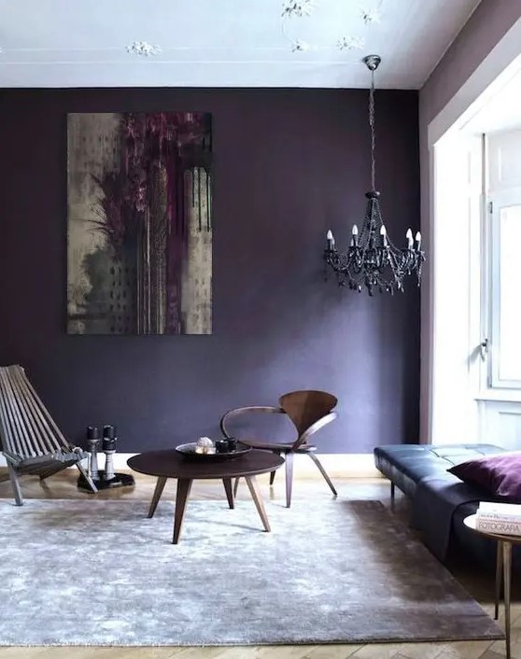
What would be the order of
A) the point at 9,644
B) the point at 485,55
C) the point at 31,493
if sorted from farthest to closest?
1. the point at 31,493
2. the point at 485,55
3. the point at 9,644

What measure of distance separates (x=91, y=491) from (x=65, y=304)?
5.16ft

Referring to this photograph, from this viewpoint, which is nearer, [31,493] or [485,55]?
[485,55]

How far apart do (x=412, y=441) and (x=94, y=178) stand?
11.0 feet

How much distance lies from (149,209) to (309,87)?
5.41 feet

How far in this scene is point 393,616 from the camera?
2.45 meters

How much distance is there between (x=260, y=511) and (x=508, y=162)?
3131 mm

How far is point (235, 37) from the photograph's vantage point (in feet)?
14.6

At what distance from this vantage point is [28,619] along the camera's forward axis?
2.42m

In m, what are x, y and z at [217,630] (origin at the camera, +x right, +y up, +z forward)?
(-0.16, -1.10, 2.33)

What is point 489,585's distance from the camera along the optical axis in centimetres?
283

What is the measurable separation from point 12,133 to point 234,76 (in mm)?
1893

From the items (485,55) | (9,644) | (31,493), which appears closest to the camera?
(9,644)

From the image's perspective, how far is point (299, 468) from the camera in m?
5.18

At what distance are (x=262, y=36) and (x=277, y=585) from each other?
3548 mm

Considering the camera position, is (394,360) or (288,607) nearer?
(288,607)

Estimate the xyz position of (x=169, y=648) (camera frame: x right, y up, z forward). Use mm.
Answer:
(-316, -1108, 2223)

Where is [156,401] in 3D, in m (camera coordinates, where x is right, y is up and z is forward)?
(-0.85, -0.59, 5.22)

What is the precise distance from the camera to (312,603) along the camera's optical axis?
101 inches

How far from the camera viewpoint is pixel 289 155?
526cm

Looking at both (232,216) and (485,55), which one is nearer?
(485,55)

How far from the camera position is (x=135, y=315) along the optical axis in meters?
5.18

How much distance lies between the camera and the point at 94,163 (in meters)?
5.23
